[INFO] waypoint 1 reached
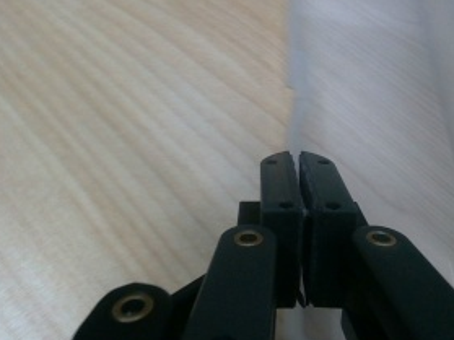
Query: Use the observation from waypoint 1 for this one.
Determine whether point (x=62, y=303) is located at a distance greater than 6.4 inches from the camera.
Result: No
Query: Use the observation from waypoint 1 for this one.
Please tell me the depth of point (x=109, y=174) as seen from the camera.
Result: Approximately 4.7 inches
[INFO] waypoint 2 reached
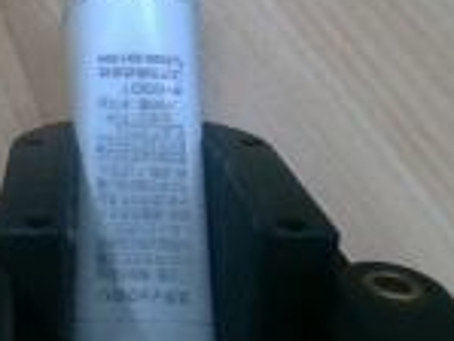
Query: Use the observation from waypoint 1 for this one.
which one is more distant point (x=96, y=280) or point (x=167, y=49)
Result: Point (x=167, y=49)
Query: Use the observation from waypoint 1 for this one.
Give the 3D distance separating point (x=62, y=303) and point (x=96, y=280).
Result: Approximately 0.4 inches
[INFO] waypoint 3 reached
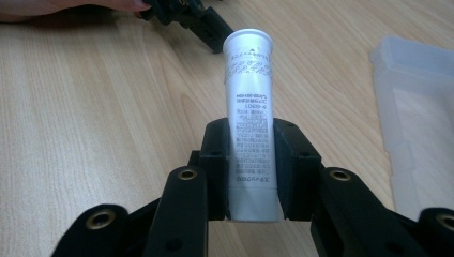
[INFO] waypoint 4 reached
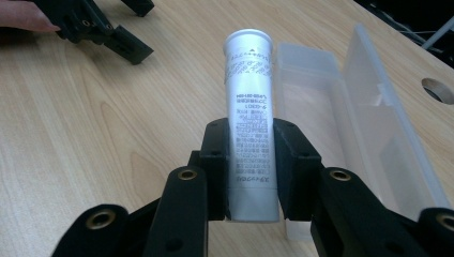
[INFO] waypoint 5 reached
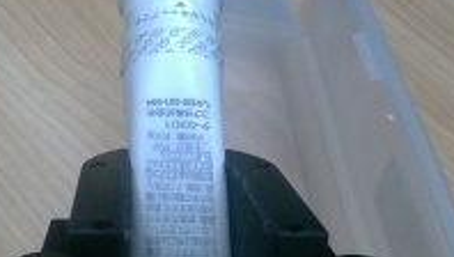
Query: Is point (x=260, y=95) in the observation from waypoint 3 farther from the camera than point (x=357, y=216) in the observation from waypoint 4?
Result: Yes
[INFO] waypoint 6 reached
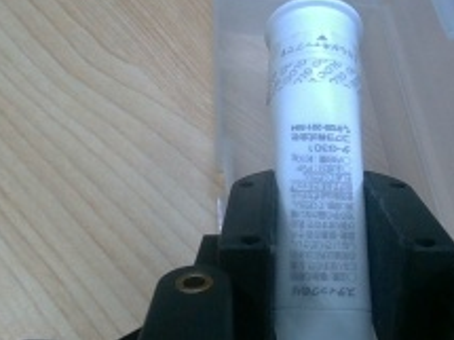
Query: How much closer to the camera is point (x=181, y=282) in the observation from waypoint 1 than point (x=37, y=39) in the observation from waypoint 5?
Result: 5.2 inches
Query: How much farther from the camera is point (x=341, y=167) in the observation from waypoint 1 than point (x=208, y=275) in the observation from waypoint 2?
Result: 1.3 inches
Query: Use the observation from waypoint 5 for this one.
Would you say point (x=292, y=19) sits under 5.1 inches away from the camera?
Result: No
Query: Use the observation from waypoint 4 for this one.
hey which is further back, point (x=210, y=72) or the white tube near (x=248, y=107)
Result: Point (x=210, y=72)
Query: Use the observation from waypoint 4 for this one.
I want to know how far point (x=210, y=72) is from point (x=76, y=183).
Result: Approximately 6.4 inches
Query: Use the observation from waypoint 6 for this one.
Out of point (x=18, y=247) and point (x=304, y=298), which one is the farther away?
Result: Point (x=18, y=247)
